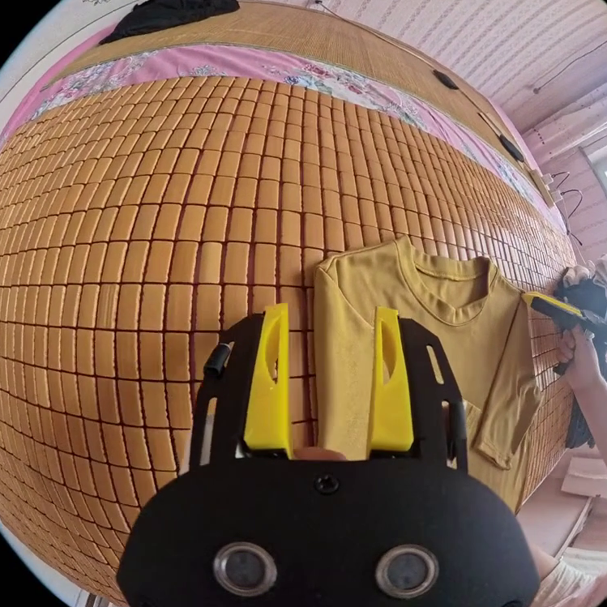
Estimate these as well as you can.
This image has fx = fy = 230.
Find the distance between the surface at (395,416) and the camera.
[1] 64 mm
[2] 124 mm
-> [1]
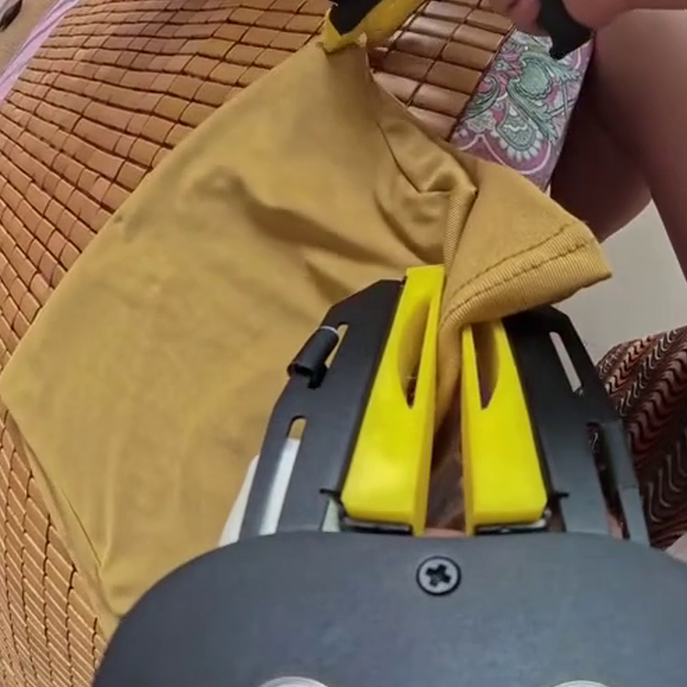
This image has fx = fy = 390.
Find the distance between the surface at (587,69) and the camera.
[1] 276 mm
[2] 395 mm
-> [1]
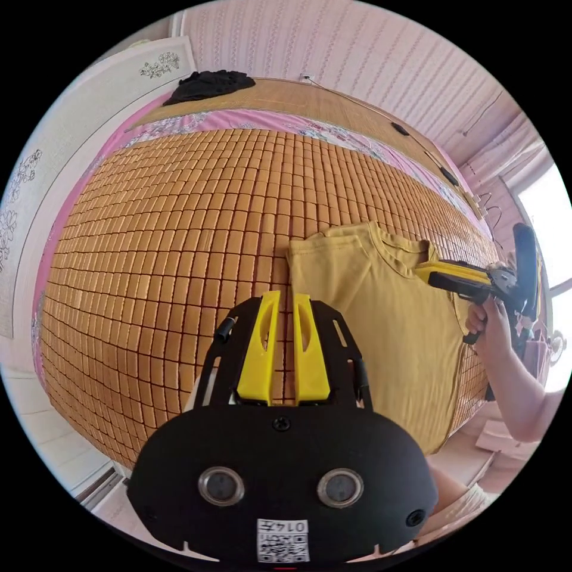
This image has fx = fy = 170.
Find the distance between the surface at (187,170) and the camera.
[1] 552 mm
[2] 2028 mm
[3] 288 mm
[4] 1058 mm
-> [3]
